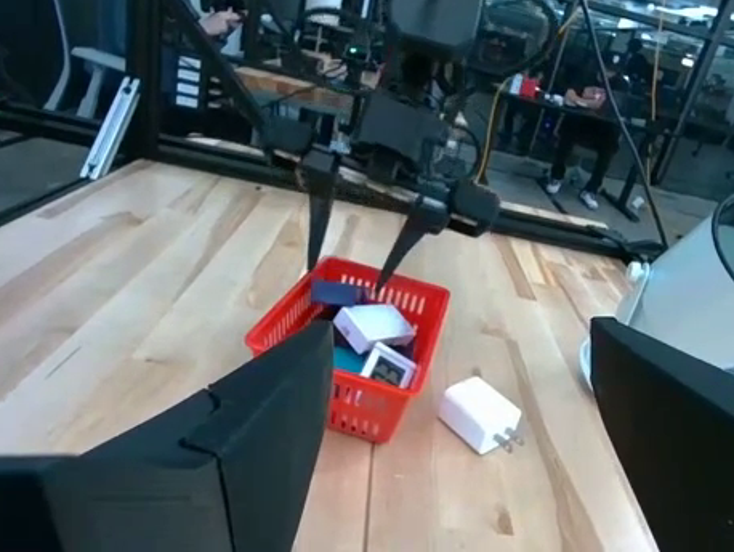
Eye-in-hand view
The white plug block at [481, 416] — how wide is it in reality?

0.042 m

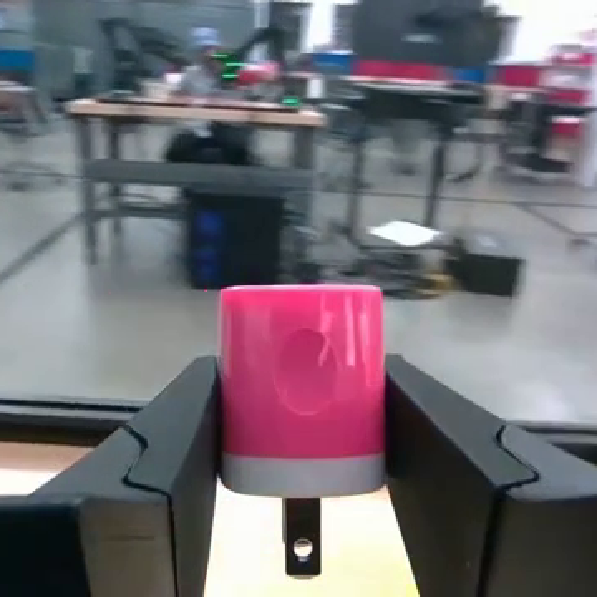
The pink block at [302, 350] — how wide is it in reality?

0.027 m

